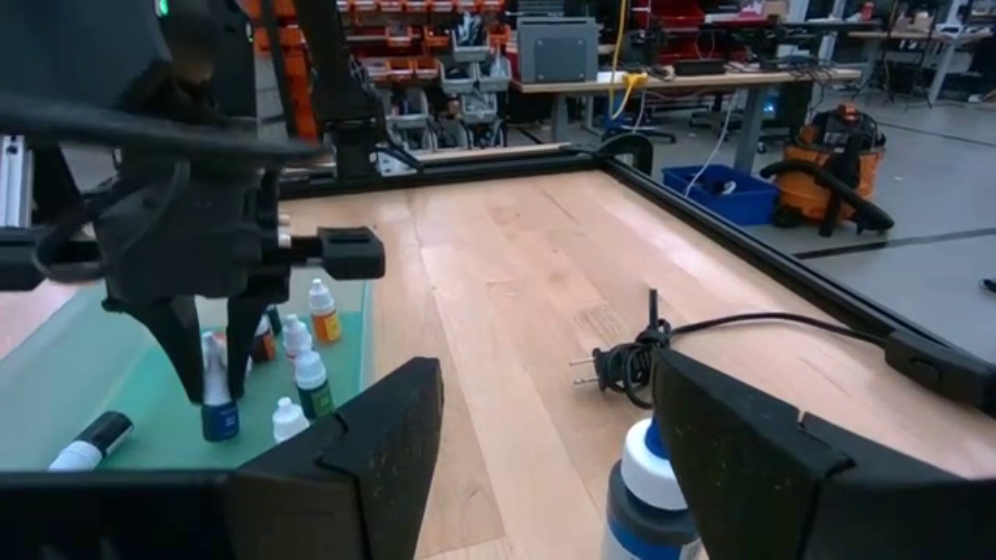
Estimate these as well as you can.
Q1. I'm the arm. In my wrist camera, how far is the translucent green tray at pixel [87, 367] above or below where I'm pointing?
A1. Nudge it 11.3 centimetres down.

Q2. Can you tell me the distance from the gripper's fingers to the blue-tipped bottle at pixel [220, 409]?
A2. Close to 24.7 centimetres.

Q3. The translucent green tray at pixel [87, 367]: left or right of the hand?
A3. I'm going with left.

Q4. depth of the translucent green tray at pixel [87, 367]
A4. Maybe 33.0 centimetres.

